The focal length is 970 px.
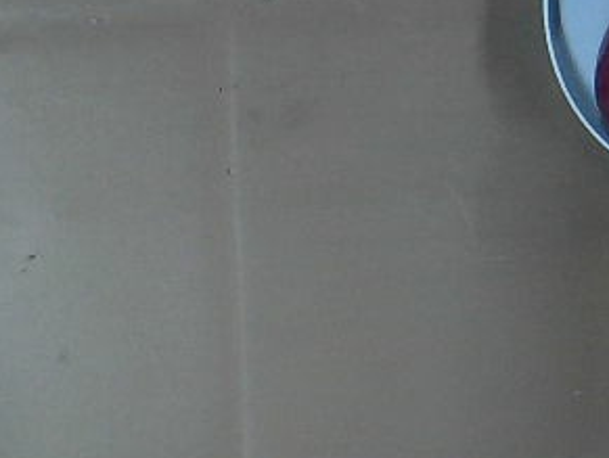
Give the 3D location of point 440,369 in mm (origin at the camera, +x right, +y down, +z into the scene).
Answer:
(65, 67, 480)

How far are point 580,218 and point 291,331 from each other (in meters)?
0.144

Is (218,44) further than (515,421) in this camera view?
No

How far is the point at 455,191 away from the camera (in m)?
0.460

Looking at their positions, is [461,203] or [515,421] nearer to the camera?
[461,203]

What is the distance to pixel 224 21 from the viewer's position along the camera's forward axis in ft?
1.403

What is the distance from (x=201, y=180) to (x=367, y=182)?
7.6 centimetres

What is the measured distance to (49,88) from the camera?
1.390 ft

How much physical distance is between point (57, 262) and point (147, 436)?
0.097 m

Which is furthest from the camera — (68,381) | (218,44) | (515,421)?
(515,421)

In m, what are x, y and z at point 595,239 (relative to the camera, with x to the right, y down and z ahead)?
(0.134, 0.005, 0.474)

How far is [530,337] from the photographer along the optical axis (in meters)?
0.482

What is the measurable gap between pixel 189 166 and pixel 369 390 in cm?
14.0

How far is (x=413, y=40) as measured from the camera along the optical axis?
0.441m

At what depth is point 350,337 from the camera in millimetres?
470

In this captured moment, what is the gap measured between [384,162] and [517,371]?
0.406ft

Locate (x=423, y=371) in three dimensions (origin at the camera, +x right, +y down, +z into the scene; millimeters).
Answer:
(57, 69, 479)

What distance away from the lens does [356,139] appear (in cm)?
44.8

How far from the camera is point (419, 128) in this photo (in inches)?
17.73

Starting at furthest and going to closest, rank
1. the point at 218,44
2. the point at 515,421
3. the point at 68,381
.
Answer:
1. the point at 515,421
2. the point at 68,381
3. the point at 218,44

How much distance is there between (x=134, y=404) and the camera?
1.523 ft

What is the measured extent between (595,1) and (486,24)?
0.047 metres

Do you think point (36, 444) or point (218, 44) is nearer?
point (218, 44)
